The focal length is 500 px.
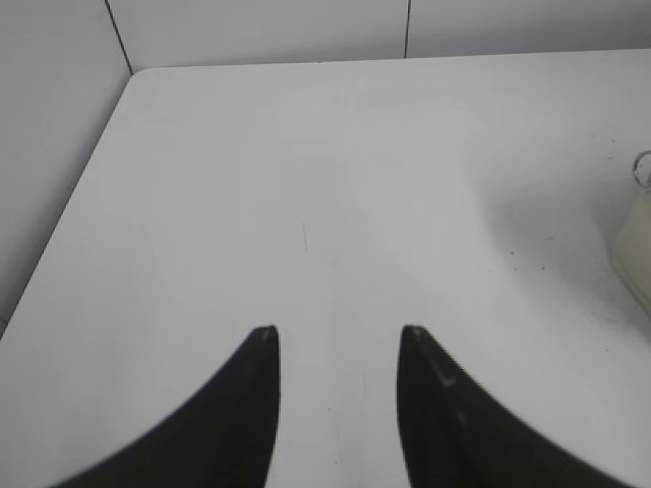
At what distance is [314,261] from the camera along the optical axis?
0.457 m

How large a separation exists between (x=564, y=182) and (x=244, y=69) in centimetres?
44.0

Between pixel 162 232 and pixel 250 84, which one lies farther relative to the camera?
pixel 250 84

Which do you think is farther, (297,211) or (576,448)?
(297,211)

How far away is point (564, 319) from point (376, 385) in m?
0.163

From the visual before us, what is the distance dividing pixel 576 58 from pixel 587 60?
14mm

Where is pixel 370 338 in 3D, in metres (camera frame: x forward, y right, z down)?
(0.400, 0.036, 0.088)

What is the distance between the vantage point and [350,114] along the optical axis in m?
0.618

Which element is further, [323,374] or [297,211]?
[297,211]

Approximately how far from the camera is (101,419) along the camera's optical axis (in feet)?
1.191

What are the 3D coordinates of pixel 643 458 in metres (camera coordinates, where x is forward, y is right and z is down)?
(0.331, 0.209, 0.152)

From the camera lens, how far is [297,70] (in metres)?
0.698

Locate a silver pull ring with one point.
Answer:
(642,169)

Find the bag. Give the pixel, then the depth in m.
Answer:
(636, 244), 0.393 m

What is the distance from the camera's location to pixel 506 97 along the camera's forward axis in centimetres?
62.9

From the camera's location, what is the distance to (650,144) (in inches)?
21.80

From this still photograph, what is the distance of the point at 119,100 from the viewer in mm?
662

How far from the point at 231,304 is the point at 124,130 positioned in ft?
1.011

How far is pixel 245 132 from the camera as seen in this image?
600 millimetres
